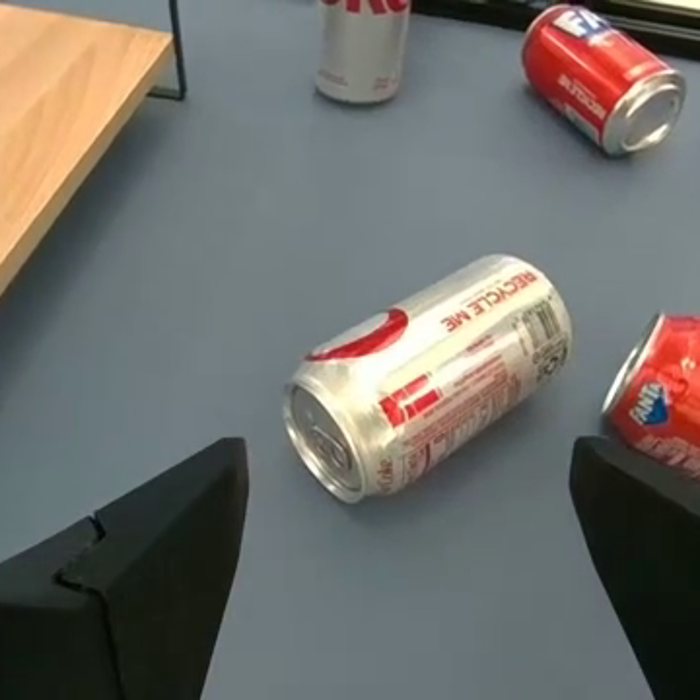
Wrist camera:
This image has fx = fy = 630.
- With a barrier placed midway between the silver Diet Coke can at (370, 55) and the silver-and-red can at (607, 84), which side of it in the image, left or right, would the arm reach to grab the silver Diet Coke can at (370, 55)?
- left
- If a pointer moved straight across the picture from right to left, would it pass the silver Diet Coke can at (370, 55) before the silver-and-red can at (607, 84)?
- no
